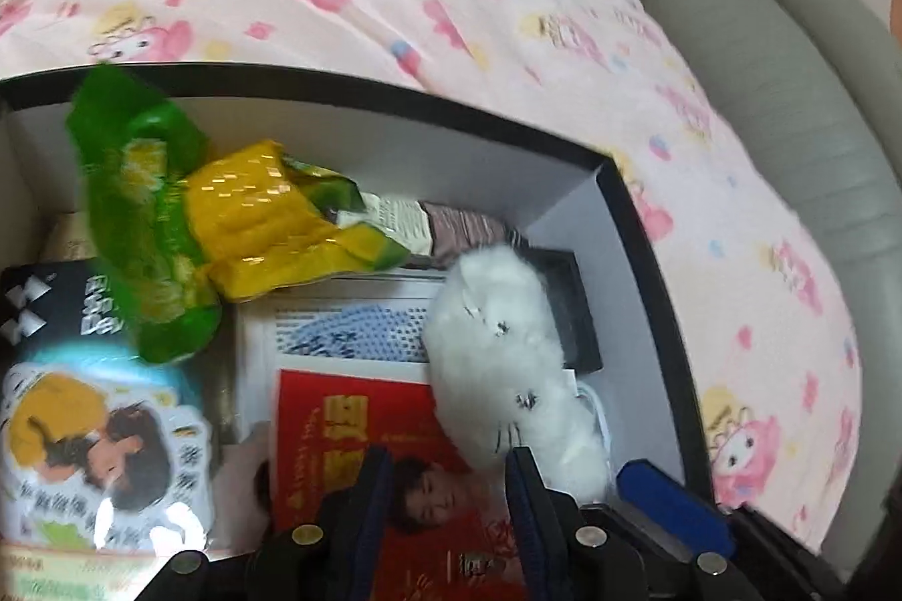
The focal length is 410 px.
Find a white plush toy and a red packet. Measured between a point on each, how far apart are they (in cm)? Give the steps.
White plush toy: pixel (502, 386), depth ~ 13.8 cm
Red packet: pixel (450, 559), depth ~ 13.4 cm
Gap in the image plane ~ 6.4 cm
Depth gap = 13.8 - 13.4 = 0.4 cm
Straight-line distance = sqrt(gap in the image plane**2 + depth gap**2) = sqrt(6.4**2 + 0.4**2) = 6.4 cm
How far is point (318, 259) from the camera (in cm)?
14.2
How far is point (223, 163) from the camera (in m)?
0.126
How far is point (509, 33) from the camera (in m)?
0.311
